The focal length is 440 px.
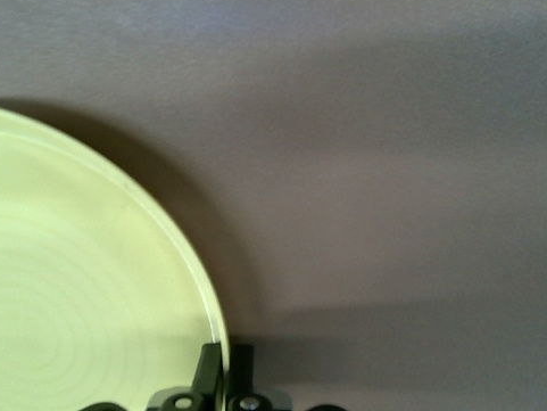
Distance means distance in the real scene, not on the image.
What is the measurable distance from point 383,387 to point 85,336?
11.3cm

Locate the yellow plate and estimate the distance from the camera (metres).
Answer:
(28, 302), 0.161 metres

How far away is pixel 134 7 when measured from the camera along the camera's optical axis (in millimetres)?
125

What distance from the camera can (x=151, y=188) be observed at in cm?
14.3

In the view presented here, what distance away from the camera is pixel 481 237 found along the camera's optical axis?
139mm

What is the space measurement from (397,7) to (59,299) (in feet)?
0.488

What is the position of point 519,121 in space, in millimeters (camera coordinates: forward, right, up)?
(127, 70, 24)

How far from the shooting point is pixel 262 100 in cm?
13.1

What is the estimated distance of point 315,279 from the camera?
0.149m

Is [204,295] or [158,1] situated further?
[204,295]

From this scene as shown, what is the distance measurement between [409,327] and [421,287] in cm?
1.6

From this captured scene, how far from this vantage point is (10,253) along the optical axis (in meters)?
0.155

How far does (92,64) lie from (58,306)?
0.294ft

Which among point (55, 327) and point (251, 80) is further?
point (55, 327)

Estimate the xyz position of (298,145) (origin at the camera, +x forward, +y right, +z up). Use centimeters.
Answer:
(13.4, 0.7, 1.8)

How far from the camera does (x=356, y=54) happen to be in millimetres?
124

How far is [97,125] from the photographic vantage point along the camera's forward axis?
13.7cm

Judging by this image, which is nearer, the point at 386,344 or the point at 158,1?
the point at 158,1
